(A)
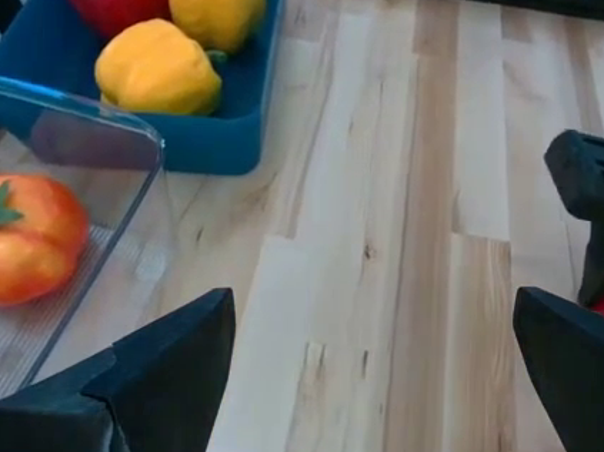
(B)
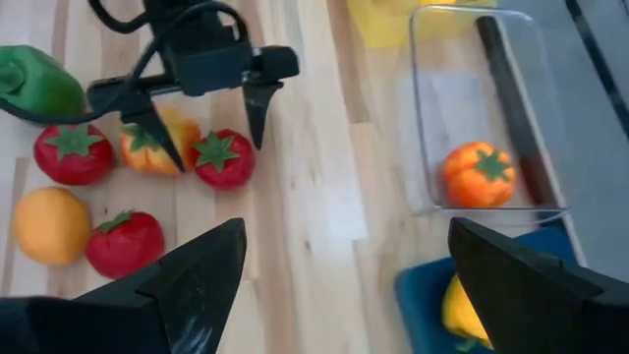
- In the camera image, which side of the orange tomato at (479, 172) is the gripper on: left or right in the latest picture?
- left
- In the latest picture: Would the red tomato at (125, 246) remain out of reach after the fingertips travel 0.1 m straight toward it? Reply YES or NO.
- YES
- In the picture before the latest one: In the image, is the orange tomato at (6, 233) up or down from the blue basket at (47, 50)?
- down
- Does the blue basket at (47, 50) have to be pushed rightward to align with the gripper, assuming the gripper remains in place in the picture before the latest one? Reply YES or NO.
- YES
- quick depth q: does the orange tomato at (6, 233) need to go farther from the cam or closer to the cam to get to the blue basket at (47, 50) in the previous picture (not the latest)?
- farther
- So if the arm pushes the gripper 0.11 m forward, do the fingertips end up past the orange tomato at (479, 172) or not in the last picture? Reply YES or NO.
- NO
